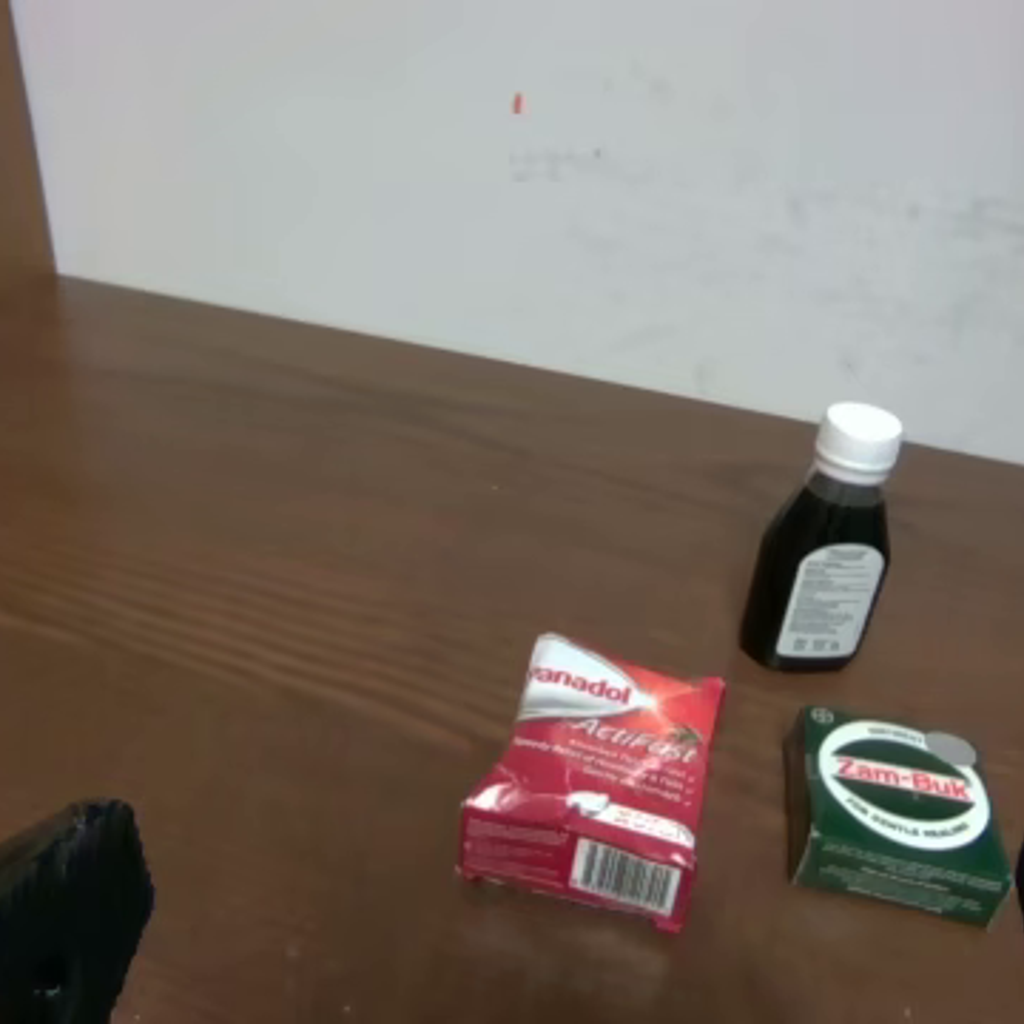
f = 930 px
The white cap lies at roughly 0.335 meters from the camera.
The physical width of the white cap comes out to 0.028 meters.
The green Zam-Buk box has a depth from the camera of 0.286 meters.
